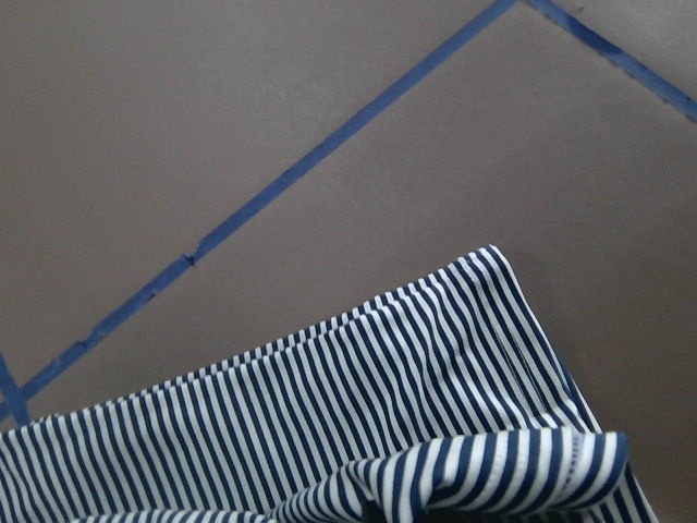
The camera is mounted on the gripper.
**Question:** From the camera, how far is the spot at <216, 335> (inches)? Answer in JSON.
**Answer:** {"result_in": 10.9}

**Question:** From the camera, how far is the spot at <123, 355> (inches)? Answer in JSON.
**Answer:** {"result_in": 11.1}

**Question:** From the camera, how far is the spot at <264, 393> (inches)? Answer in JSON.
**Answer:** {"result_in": 10.0}

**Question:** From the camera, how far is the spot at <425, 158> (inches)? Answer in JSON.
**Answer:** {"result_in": 11.5}

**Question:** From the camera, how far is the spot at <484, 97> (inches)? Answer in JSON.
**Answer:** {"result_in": 11.8}

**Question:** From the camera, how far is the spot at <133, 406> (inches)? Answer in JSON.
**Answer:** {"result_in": 10.3}

